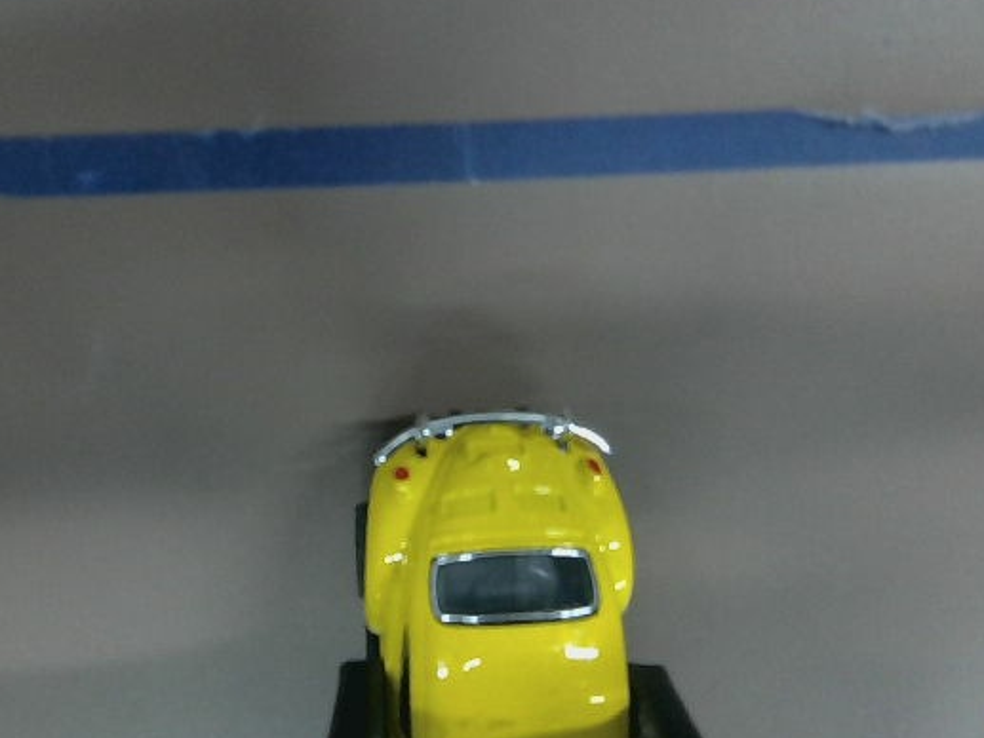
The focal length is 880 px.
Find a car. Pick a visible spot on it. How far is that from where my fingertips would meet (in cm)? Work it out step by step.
Where the fingertips would meet: pixel (499, 716), depth ≈ 16.0 cm
Car: pixel (495, 544), depth ≈ 13.7 cm
Ahead = object depth - fingertip depth = 13.7 - 16.0 = -2.3 cm
Right of the fingertips ≈ -0.2 cm
Down from the fingertips ≈ -3.5 cm
Total distance = sqrt(ahead^2 + right^2 + down^2) = sqrt((-2.3)^2 + (-0.2)^2 + (-3.5)^2) = 4.2 cm
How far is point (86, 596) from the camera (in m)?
0.166
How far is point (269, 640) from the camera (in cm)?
17.1
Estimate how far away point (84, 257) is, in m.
0.150
